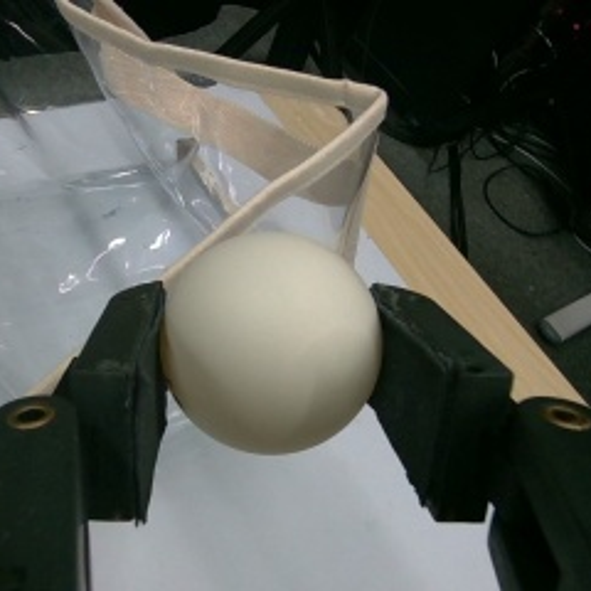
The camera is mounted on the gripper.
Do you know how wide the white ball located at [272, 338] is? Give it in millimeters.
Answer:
36
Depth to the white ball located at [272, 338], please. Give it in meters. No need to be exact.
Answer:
0.08
